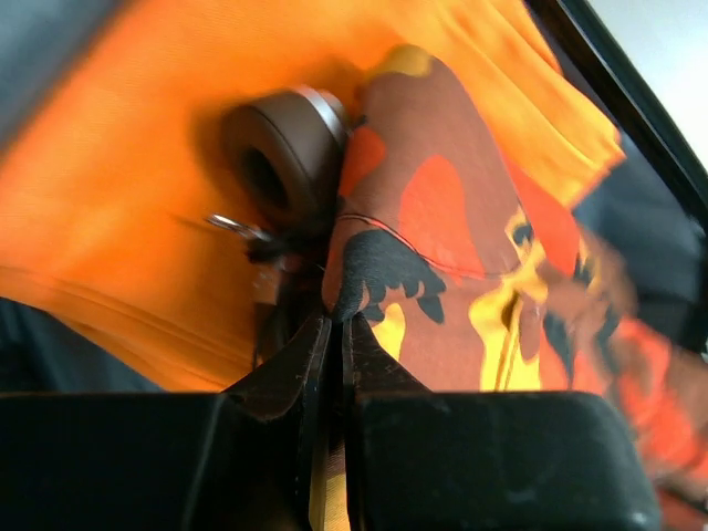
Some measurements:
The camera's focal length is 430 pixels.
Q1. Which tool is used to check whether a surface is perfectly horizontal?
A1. A spirit level

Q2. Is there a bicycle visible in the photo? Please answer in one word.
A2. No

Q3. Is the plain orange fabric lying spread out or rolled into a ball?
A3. Lying spread out

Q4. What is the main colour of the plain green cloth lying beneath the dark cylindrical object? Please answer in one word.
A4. Orange

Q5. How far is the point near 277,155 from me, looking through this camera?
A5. It's roughly 7.6 in from the lens.

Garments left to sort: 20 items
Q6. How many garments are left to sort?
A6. 20 items

